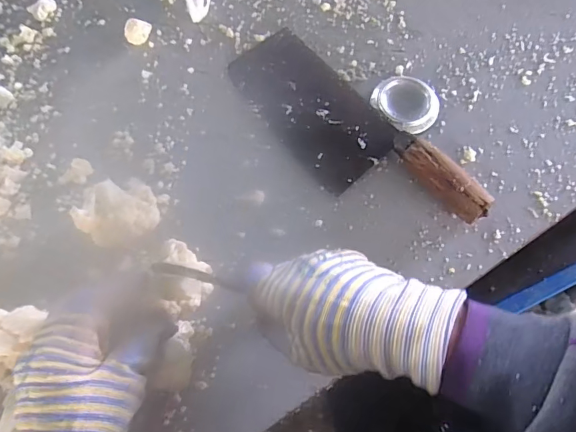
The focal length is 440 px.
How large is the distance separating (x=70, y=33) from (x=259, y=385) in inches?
15.00

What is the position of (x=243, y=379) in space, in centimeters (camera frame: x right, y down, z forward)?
(-3.3, 12.2, 33.5)

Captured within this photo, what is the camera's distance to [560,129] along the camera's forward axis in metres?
0.399

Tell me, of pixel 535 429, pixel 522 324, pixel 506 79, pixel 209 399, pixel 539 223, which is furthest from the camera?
pixel 506 79

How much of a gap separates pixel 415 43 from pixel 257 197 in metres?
0.230

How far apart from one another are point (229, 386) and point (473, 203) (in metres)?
0.235

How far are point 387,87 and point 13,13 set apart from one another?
37.7 cm

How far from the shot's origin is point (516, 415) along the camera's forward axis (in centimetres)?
21.4

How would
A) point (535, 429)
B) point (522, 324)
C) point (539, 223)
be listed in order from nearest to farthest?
point (535, 429), point (522, 324), point (539, 223)

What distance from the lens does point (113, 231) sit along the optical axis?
34.6 centimetres

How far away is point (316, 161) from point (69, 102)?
0.778 feet

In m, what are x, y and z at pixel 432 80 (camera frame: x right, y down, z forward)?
(0.141, -0.133, 0.424)

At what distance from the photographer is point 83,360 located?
263 mm

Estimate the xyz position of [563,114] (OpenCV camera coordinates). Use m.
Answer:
(0.263, -0.097, 0.405)

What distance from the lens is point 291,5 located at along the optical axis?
0.464m

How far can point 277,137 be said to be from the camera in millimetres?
405

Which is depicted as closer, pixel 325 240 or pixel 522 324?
pixel 522 324

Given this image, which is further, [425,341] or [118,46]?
[118,46]

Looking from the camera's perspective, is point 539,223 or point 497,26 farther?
point 497,26

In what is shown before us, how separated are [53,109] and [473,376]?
41.2 cm

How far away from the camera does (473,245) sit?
0.363m

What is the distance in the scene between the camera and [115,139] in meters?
0.410

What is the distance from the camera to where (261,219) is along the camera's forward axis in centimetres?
38.0
